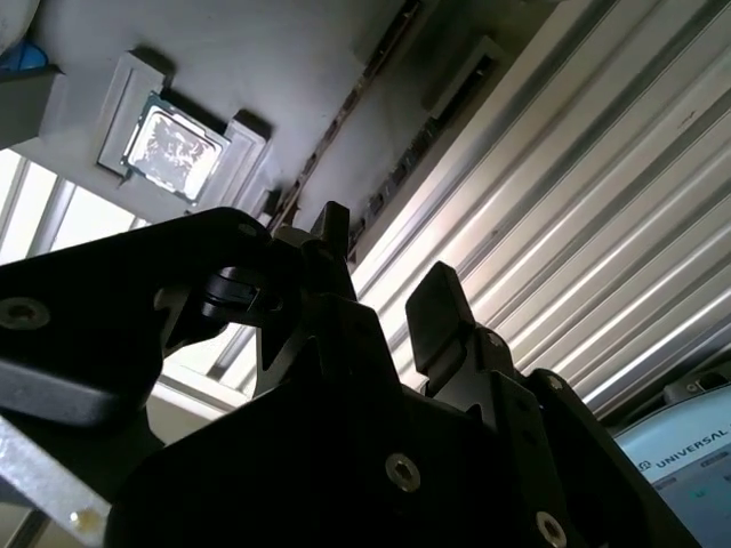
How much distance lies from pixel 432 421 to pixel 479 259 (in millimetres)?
178

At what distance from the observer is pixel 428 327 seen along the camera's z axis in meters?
0.14

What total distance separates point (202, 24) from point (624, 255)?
0.24 meters

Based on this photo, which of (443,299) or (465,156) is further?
(465,156)

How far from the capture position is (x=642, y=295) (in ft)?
0.87

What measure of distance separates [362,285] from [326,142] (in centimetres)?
8.6

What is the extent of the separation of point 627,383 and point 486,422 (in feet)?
0.87

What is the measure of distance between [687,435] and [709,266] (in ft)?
0.34

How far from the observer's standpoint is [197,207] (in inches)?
8.37

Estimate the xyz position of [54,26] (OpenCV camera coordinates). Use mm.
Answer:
(-125, -100, 180)

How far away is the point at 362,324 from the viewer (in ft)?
0.30

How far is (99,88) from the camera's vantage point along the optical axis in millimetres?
193

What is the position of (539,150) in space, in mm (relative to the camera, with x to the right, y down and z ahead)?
(85, -60, 219)

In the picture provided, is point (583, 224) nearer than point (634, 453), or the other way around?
point (583, 224)

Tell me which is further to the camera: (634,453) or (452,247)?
(634,453)

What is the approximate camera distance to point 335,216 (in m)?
0.14

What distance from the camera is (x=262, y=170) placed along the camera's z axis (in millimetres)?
212

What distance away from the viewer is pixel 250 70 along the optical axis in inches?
7.52

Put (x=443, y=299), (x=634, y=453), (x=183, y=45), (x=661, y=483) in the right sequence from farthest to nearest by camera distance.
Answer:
(x=661, y=483)
(x=634, y=453)
(x=183, y=45)
(x=443, y=299)

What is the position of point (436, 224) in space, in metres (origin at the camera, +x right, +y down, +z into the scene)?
(0.038, -0.026, 0.238)

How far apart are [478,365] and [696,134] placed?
7.68 inches

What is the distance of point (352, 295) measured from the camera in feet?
0.35

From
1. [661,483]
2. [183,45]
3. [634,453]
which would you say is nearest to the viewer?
[183,45]
